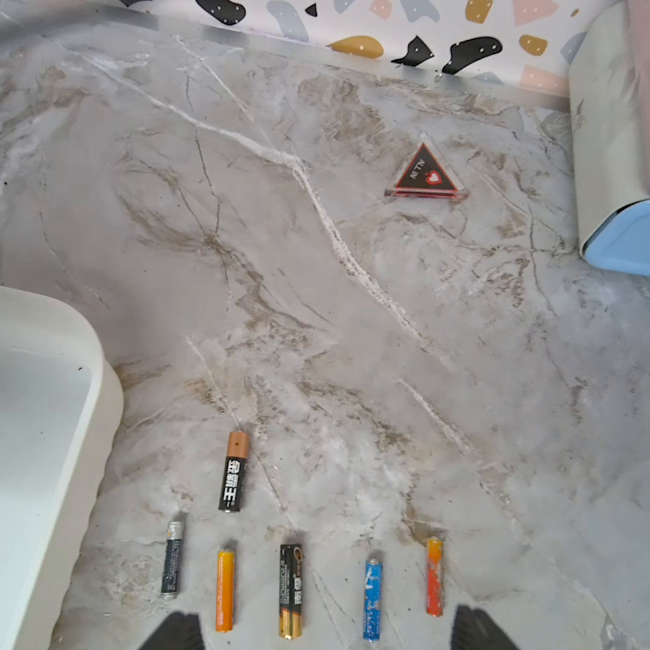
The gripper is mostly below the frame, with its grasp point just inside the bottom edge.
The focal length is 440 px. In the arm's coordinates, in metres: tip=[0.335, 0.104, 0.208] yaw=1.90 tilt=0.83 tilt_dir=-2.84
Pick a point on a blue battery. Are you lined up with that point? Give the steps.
Blue battery: at (375, 563)
Where the gripper would land if lowered straight down: (320, 588)
Gap right in the image ≈ 0.035 m
Gap up in the image ≈ 0.015 m
Image right, in the arm's axes = (cos(yaw), sin(yaw)) = (cos(1.90), sin(1.90)) = (-0.323, 0.946)
Image up, in the arm's axes = (-sin(yaw), cos(yaw)) = (-0.946, -0.323)
Move = gap right × image right + gap up × image up = 0.035 × (-0.323, 0.946) + 0.015 × (-0.946, -0.323) = (-0.025, 0.028) m
New position = tip + move = (0.335, 0.104) + (-0.025, 0.028) = (0.310, 0.132) m
Distance to move = √((-0.025)² + 0.028²) = 0.038 m
Lined up (within 0.02 m)? 0.038 ≥ 0.02, so no
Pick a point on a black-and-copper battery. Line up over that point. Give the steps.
Black-and-copper battery: at (293, 552)
Where the gripper would land if lowered straight down: (320, 588)
Gap right in the image ≈ -0.017 m
Gap up in the image ≈ 0.019 m
Image right, in the arm's axes = (cos(yaw), sin(yaw)) = (cos(1.90), sin(1.90)) = (-0.323, 0.946)
Image up, in the arm's axes = (-sin(yaw), cos(yaw)) = (-0.946, -0.323)
Move = gap right × image right + gap up × image up = -0.017 × (-0.323, 0.946) + 0.019 × (-0.946, -0.323) = (-0.012, -0.022) m
New position = tip + move = (0.335, 0.104) + (-0.012, -0.022) = (0.323, 0.082) m
Distance to move = √((-0.012)² + (-0.022)²) = 0.025 m
Lined up to begin with (within 0.02 m)? 0.025 ≥ 0.02, so no
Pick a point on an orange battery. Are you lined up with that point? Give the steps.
Orange battery: at (436, 541)
Where the gripper would land if lowered straight down: (320, 588)
Gap right in the image ≈ 0.075 m
Gap up in the image ≈ 0.026 m
Image right, in the arm's axes = (cos(yaw), sin(yaw)) = (cos(1.90), sin(1.90)) = (-0.323, 0.946)
Image up, in the arm's axes = (-sin(yaw), cos(yaw)) = (-0.946, -0.323)
Move = gap right × image right + gap up × image up = 0.075 × (-0.323, 0.946) + 0.026 × (-0.946, -0.323) = (-0.049, 0.063) m
New position = tip + move = (0.335, 0.104) + (-0.049, 0.063) = (0.286, 0.167) m
Distance to move = √((-0.049)² + 0.063²) = 0.080 m
Lined up (within 0.02 m)? 0.080 ≥ 0.02, so no
